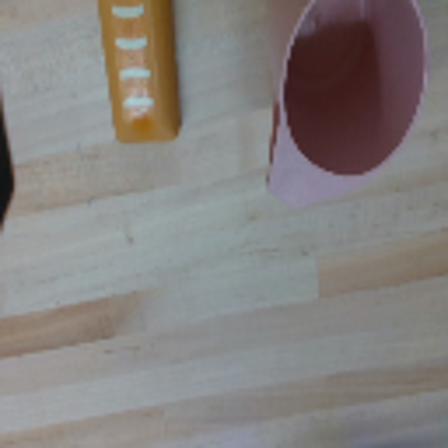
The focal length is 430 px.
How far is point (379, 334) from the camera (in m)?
0.41
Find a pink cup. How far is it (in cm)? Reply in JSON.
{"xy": [351, 75], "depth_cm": 32.6}
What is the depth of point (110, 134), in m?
0.35
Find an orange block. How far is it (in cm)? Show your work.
Position in the image: (138, 36)
Opposite edges: (110, 72), (172, 65)
Apparent size = √((172 − 110)² + (72 − 65)²) = 62 px
Real size ≈ 4.5 cm
Distance from the camera = focal length × real size ÷ apparent size = 430 × 4.5 ÷ 62 = 31.2 cm
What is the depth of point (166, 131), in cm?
33.1
